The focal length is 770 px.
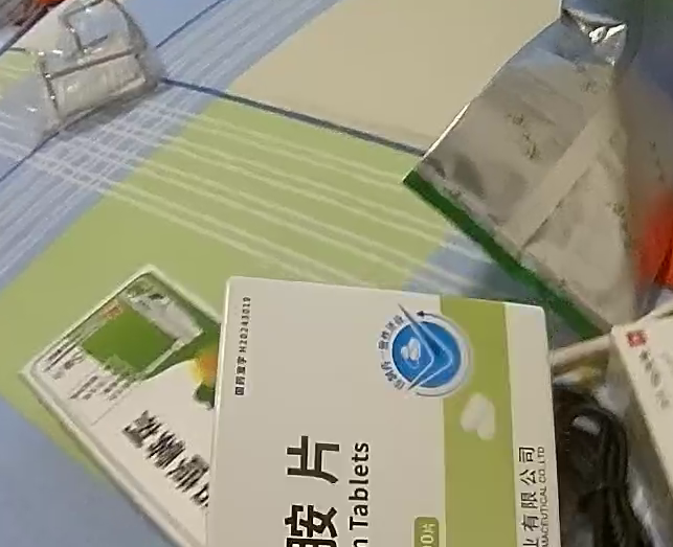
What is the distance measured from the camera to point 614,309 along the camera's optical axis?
8.52 inches

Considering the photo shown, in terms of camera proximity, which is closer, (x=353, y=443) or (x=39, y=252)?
(x=353, y=443)

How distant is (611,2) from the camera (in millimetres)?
244

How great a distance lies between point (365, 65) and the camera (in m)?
0.349

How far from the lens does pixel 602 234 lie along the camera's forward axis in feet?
0.718

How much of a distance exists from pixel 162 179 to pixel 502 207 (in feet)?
0.524

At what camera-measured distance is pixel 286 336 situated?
144mm

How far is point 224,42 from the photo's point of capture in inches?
15.36

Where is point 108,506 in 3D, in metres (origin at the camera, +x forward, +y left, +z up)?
(0.217, 0.068, -0.067)

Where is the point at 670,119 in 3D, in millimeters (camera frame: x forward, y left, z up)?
(244, -110, 54)

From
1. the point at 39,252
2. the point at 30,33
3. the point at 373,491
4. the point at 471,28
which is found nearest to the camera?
the point at 373,491

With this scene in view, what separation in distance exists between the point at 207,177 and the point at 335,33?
0.360 ft

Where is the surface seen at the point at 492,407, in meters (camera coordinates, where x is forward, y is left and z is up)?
(0.139, -0.028, -0.024)

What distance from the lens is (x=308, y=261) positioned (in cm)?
27.0

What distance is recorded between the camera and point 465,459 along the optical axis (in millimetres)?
134

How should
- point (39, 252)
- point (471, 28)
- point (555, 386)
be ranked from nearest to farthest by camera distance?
point (555, 386) → point (39, 252) → point (471, 28)

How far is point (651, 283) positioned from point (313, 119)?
0.160 meters

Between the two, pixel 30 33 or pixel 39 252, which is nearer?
pixel 39 252

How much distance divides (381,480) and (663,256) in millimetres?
144

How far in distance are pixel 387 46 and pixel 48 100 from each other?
0.168m

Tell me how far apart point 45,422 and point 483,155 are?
16.1 cm

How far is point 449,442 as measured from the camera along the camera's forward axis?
135 millimetres

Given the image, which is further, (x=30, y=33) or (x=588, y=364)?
(x=30, y=33)
